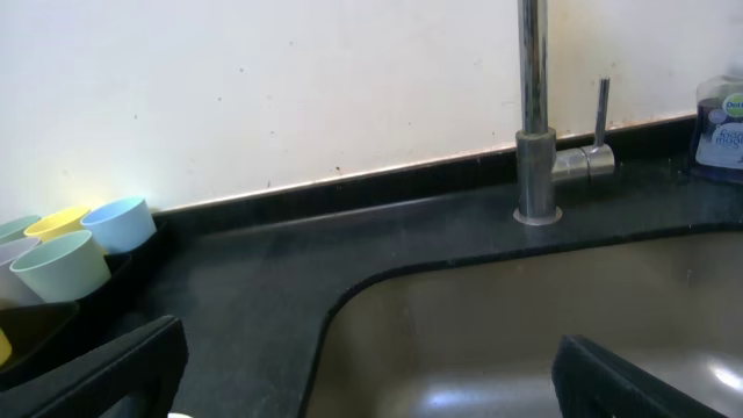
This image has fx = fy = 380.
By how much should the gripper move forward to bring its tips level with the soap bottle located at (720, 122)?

Around 11.3 inches to go.

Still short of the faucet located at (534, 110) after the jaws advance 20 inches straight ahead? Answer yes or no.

no

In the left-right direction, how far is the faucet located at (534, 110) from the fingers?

Roughly 4.9 inches right.

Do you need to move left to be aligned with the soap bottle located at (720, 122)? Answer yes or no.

no

